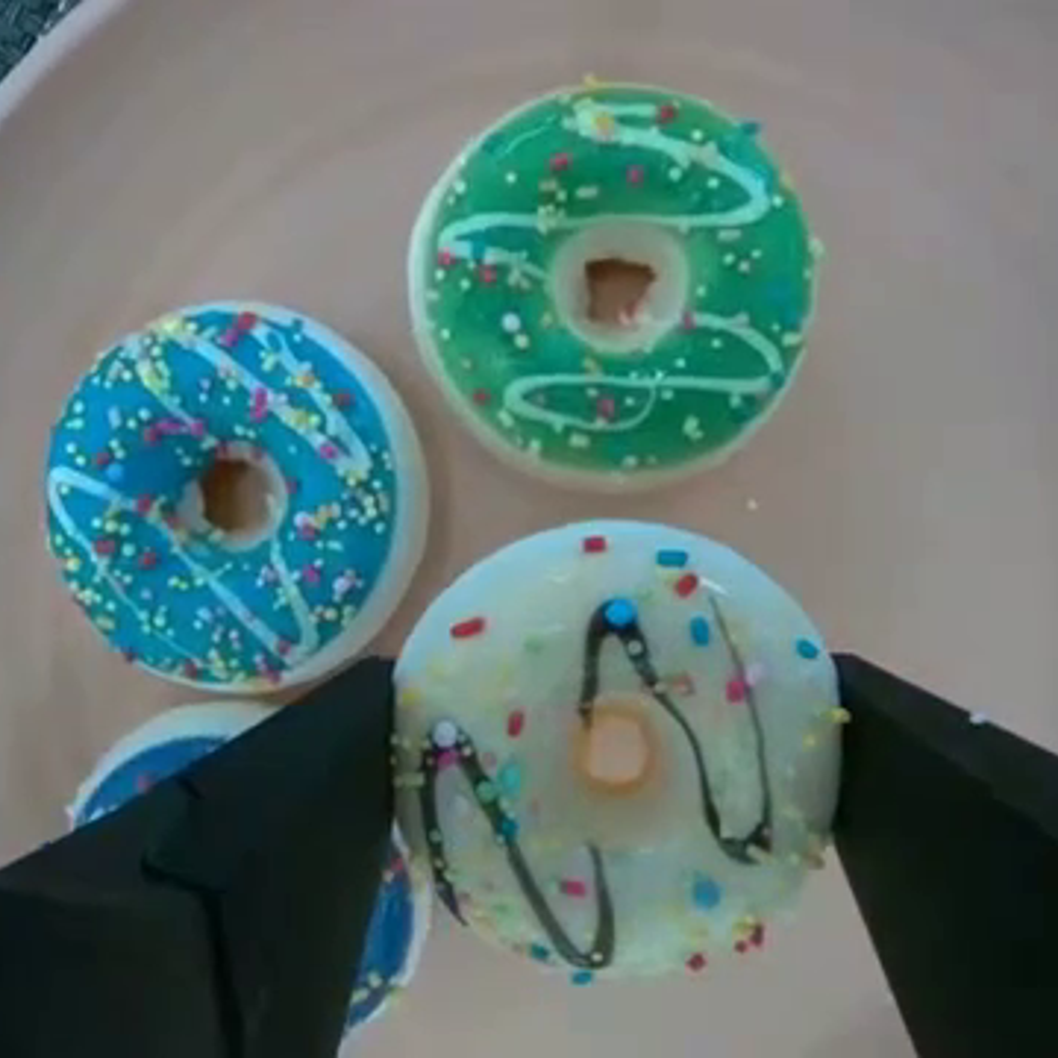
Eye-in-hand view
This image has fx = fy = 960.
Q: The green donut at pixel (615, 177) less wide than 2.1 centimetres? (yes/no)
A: No.
